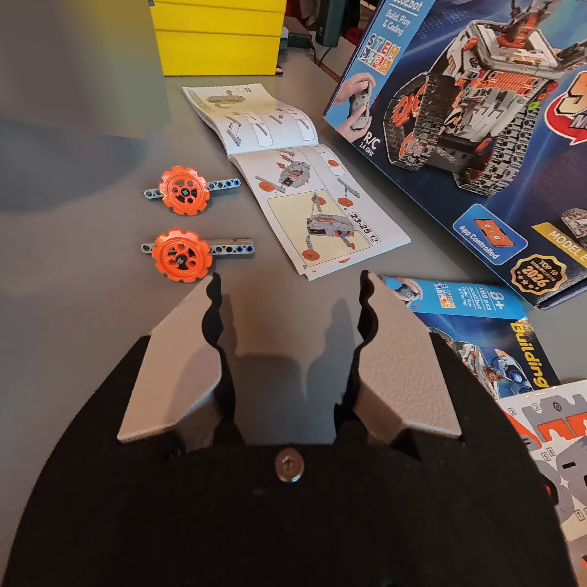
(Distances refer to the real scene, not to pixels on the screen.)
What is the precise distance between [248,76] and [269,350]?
0.478 m

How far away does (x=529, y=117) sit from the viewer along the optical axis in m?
0.184

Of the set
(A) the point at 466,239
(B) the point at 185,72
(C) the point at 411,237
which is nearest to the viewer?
(A) the point at 466,239

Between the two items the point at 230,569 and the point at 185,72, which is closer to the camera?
the point at 230,569

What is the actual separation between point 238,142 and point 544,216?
293mm

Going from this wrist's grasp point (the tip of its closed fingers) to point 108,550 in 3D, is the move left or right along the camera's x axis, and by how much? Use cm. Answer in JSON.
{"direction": "left", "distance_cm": 2.8}

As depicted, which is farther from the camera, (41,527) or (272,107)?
(272,107)

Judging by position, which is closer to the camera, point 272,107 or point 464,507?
point 464,507

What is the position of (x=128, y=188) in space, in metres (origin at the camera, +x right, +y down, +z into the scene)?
(-0.157, -0.100, 0.235)

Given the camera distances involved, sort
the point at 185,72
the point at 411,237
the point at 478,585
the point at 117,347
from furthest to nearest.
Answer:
the point at 185,72 → the point at 411,237 → the point at 117,347 → the point at 478,585

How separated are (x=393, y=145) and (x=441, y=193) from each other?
7.6 centimetres

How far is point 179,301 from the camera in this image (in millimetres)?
181

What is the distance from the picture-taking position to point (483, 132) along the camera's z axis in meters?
0.204

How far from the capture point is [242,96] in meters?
0.367

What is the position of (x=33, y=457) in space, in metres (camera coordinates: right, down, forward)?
(-0.131, 0.082, 0.124)

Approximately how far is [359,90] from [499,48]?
130mm

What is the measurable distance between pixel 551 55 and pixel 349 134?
6.66 inches

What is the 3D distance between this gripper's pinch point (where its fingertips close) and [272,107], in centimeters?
30.6

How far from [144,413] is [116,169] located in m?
0.278

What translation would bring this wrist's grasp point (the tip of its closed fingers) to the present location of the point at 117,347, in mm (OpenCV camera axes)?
(-111, 48, 4)

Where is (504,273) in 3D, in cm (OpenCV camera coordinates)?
(17.6, -1.6, 20.6)

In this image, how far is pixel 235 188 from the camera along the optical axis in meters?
0.257

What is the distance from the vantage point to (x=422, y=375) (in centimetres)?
7.3

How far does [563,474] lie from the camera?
152mm

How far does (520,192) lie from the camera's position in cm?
19.2

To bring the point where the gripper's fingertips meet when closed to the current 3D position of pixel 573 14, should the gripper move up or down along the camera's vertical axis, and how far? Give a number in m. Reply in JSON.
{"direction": "up", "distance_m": 0.172}

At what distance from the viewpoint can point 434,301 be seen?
0.680 feet
